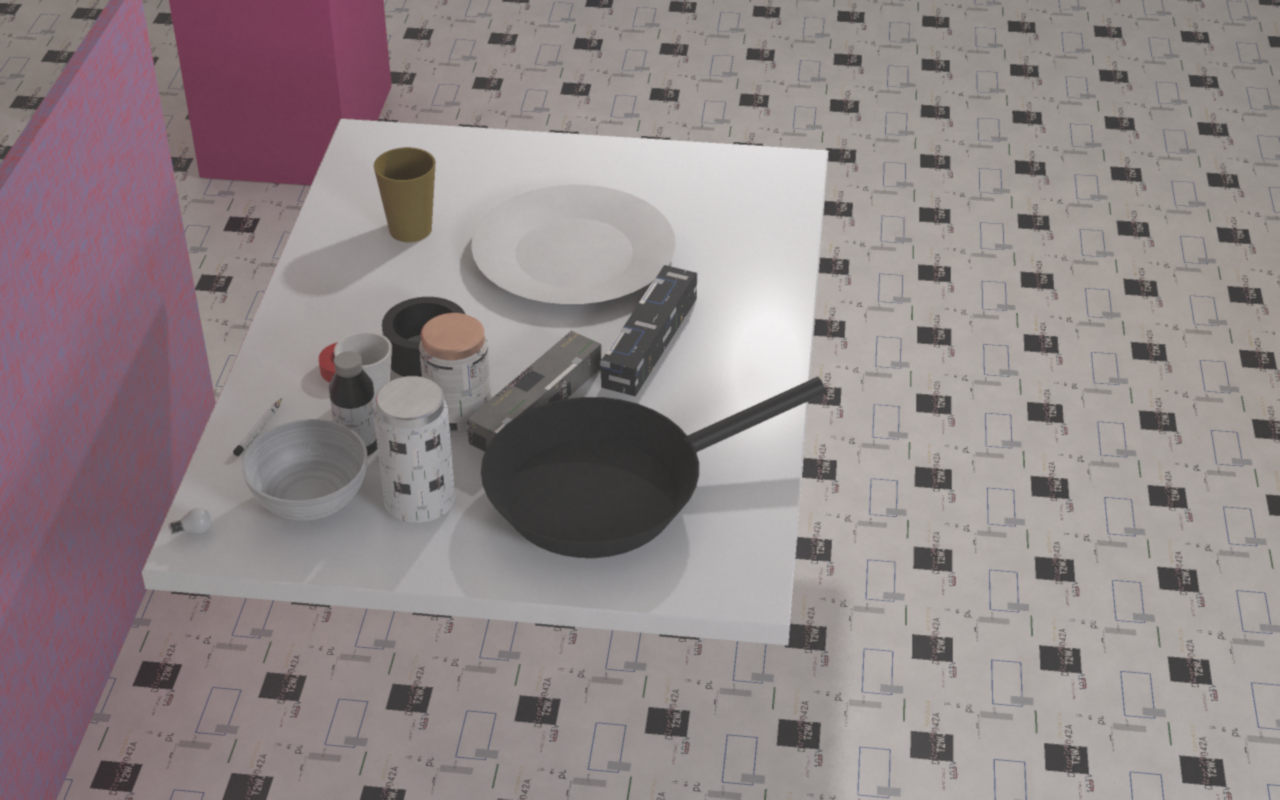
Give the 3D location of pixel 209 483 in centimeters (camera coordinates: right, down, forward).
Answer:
(-48.2, 9.3, 218.6)

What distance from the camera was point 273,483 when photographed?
216.9 cm

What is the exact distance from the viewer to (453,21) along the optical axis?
13.754ft

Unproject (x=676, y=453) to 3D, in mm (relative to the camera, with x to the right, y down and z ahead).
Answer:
(41, 60, 2187)

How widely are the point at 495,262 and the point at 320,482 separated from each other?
438 mm

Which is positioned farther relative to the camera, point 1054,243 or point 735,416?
point 1054,243

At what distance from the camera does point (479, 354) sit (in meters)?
2.20

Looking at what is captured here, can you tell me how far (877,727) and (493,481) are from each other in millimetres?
822

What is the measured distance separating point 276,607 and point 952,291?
133.3 centimetres

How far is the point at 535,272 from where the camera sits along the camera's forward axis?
8.142 feet

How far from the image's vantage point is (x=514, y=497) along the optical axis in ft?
7.10

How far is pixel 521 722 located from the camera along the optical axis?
270.7cm

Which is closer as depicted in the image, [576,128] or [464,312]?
[464,312]

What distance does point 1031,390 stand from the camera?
3.25 meters

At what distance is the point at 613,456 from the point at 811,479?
92.4 centimetres

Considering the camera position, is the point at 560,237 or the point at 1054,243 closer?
the point at 560,237

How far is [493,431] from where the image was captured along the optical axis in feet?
7.20
